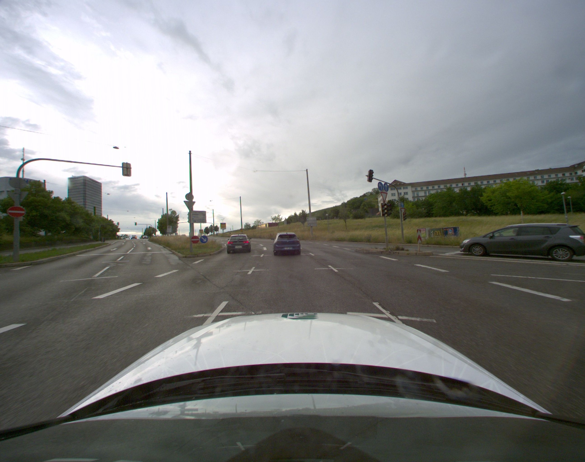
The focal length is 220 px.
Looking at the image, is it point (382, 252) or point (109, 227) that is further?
point (109, 227)

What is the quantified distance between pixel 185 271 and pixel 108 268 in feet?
14.1

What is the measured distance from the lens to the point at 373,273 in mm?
7306

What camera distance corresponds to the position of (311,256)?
511 inches

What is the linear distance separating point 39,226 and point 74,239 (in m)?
14.9

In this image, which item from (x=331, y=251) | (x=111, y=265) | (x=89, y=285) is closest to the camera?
(x=89, y=285)

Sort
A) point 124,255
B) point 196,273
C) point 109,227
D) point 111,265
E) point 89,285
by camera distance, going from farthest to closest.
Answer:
point 109,227
point 124,255
point 111,265
point 196,273
point 89,285

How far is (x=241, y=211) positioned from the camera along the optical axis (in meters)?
64.9

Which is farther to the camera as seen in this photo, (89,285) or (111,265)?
(111,265)

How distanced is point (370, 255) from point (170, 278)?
9.77 metres

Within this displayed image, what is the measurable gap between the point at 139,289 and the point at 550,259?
1601cm

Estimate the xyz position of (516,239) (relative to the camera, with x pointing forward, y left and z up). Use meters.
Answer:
(10.41, -10.44, -0.44)

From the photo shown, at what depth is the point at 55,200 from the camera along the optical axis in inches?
1597

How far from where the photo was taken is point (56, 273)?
909 cm

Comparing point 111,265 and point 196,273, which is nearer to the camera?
point 196,273

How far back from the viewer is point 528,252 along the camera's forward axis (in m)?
10.1

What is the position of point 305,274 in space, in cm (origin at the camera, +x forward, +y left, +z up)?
(772, -32, -157)

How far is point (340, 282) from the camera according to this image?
6.40 m

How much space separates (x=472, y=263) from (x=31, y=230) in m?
54.3

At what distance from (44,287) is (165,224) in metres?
59.4

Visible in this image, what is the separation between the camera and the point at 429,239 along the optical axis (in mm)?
19178

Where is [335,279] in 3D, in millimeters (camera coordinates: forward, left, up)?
(6902, -1236, -1542)

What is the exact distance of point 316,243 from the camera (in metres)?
26.7
